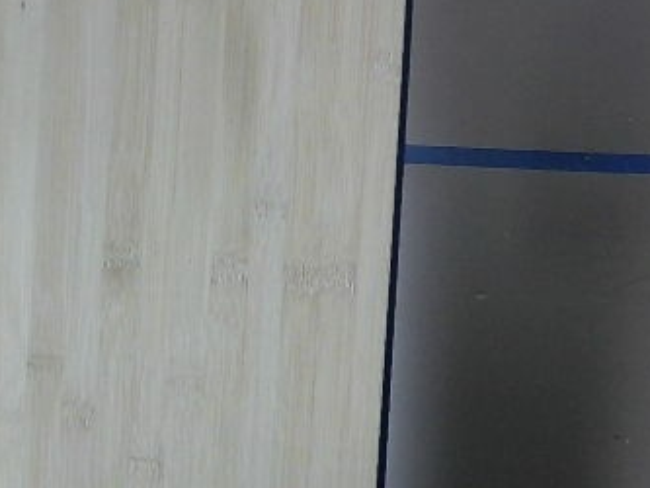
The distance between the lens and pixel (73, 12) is 46 centimeters.
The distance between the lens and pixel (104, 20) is 46 centimeters.
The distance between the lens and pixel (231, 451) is 48 centimeters.
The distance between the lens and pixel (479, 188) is 47 centimeters.
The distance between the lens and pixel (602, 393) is 47 centimeters.
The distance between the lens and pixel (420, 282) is 47 centimeters.
